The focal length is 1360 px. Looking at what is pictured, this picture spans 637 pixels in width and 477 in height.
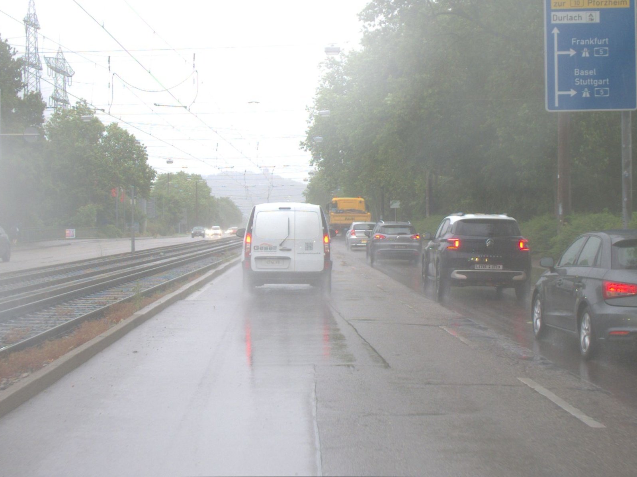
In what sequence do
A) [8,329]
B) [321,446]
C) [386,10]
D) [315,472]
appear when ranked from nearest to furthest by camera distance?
[315,472] → [321,446] → [8,329] → [386,10]

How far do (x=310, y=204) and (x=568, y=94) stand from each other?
15.8 meters

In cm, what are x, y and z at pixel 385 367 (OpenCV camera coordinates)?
(68, 130, 1387)

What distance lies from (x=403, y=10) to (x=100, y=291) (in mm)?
22825

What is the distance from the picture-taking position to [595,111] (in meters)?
39.1

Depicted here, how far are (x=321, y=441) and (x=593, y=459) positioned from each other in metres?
1.80

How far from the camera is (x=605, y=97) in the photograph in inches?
1537

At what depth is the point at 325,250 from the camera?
25.5 metres

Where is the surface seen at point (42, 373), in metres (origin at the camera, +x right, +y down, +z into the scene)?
(-2.81, 1.37, 13.88)

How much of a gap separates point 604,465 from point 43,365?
7.24 metres

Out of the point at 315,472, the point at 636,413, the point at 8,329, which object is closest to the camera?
the point at 315,472

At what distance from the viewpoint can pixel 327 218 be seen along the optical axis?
83.8ft

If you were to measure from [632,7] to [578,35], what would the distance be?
5.61ft

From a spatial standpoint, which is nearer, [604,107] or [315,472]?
[315,472]

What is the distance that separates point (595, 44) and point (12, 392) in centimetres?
2988

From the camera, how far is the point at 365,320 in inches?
794

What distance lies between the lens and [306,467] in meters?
8.15

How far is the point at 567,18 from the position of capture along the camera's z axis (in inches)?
1542

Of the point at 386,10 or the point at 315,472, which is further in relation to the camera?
the point at 386,10

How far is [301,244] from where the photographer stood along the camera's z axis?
25.5m

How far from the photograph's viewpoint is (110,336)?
56.5 ft

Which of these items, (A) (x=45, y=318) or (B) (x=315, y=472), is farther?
(A) (x=45, y=318)

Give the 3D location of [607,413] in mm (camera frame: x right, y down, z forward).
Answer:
(2313, 1392, 10979)
